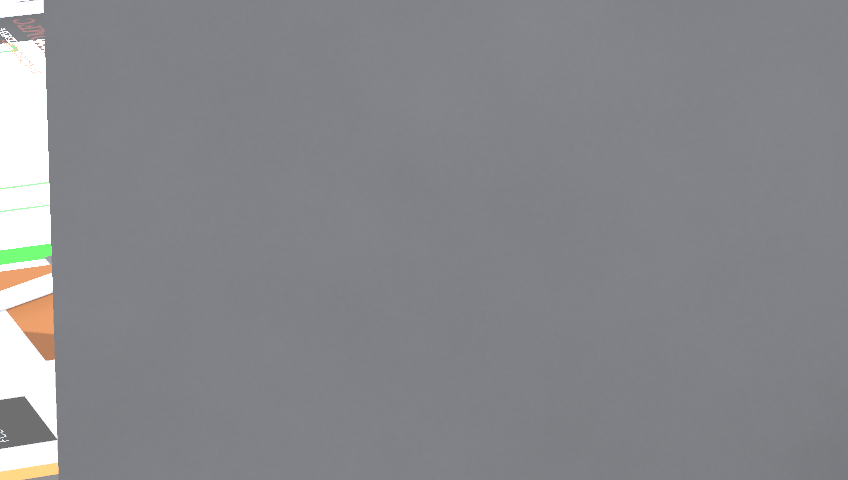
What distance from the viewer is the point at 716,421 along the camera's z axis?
62.8 centimetres

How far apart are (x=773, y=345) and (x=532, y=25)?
71mm

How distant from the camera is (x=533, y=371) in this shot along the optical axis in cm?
62.9

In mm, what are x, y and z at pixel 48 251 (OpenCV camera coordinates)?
(-123, 4, 1171)

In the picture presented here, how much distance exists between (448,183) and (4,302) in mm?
521

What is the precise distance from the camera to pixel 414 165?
2.025ft

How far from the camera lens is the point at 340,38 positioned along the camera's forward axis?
0.610 metres

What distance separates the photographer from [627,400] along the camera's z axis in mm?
629

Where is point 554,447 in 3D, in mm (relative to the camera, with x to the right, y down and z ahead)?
(23, 37, 633)

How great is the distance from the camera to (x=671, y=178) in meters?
0.613

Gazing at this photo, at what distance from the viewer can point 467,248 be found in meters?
0.622

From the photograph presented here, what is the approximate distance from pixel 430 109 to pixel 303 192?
2.7 cm

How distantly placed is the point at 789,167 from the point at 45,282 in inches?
21.80

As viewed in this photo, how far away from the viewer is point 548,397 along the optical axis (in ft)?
2.067

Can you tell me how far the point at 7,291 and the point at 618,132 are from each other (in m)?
0.538

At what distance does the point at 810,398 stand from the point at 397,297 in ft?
0.244

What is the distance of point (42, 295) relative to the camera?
1.132 meters

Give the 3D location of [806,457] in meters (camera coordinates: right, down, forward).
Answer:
(0.067, 0.038, 0.629)
